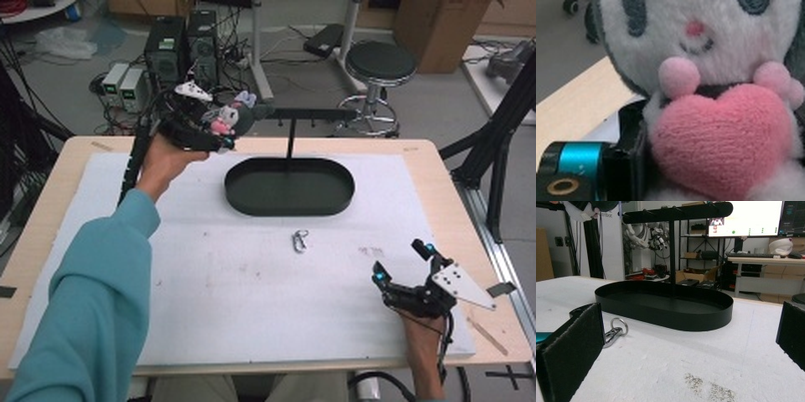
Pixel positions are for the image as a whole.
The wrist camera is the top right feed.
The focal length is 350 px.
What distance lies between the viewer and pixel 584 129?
362 millimetres

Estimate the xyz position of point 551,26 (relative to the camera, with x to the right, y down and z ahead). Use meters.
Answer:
(-0.492, -0.306, 1.472)

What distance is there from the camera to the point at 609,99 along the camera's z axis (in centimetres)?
38.6

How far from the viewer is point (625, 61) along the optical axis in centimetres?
7.3

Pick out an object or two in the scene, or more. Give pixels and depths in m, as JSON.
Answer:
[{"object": "plush toy", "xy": [710, 71], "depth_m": 0.066}]

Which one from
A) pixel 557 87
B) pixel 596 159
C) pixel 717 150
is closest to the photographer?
pixel 717 150

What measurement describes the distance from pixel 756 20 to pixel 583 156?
1.92 inches

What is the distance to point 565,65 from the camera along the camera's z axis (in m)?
1.334

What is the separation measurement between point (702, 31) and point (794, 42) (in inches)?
0.80

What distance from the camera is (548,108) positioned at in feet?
1.260

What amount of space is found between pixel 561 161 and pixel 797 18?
61 mm

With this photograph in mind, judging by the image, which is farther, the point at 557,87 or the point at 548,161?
the point at 557,87

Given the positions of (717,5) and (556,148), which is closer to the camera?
(717,5)

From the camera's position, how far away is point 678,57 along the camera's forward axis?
0.066 metres

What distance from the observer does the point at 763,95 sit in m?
0.064

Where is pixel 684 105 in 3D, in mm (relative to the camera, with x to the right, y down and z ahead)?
(3, 1, 62)

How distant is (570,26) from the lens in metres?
1.467
